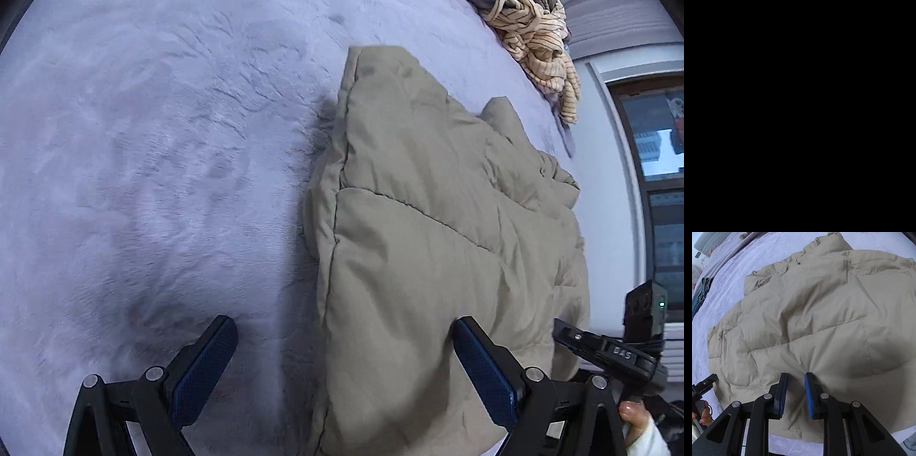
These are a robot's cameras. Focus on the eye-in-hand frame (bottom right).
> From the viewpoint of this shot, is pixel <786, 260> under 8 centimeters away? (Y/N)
N
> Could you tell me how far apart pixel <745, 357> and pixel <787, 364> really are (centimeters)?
Around 6.5 centimeters
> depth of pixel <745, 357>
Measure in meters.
Around 0.127 meters
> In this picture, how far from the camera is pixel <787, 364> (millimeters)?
Around 107 millimeters
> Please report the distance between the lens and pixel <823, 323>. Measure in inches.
Around 3.9 inches
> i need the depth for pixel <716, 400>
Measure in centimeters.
Around 24.7 centimeters
